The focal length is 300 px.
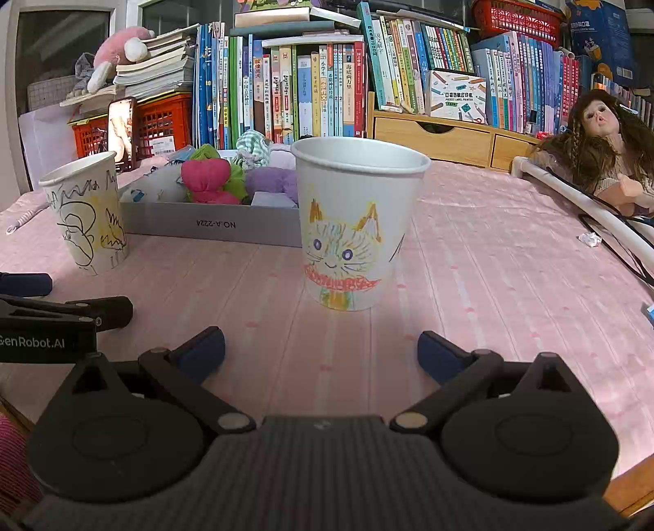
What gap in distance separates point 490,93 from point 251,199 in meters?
0.515

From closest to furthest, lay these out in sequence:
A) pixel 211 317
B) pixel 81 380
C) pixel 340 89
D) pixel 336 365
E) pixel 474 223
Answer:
pixel 81 380 < pixel 336 365 < pixel 211 317 < pixel 474 223 < pixel 340 89

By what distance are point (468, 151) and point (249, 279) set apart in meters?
0.501

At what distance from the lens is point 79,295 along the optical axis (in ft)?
0.578

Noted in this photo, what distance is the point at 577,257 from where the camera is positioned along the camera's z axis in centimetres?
22.9

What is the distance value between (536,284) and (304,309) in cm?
18.0

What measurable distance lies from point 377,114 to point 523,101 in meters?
0.320

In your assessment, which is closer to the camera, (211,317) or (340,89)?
(211,317)

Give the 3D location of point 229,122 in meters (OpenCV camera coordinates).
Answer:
(-0.194, -0.286, 0.568)

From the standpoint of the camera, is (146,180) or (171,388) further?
(146,180)

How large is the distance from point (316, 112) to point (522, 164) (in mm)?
415

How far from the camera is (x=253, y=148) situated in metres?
0.370

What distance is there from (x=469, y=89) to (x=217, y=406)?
61.6 centimetres

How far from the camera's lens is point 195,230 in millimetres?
240

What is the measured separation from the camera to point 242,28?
0.464 meters

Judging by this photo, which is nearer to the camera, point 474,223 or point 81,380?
point 81,380

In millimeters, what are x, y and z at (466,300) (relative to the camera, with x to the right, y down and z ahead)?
(94, 27, 183)

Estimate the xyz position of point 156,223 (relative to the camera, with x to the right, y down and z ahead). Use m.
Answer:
(-0.150, -0.033, 0.244)

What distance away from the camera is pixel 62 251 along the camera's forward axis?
23.0 centimetres

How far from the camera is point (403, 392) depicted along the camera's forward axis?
12.8 cm

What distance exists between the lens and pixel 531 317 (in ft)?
0.543

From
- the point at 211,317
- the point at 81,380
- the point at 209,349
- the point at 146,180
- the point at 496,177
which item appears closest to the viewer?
the point at 81,380

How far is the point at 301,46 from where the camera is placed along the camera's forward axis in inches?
19.48
